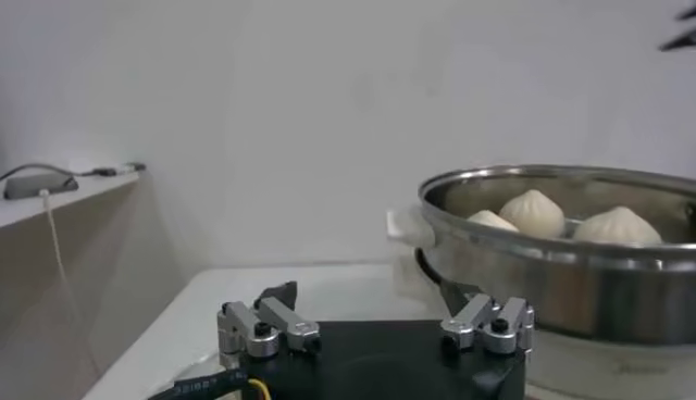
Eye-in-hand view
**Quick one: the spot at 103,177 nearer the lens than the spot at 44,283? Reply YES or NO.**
YES

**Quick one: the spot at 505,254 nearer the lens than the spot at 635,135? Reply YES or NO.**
YES

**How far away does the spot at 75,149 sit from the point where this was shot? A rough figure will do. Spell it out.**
sixty-nine centimetres

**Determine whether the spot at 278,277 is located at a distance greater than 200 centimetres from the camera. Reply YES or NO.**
NO

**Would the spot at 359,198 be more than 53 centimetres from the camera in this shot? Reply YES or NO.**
YES

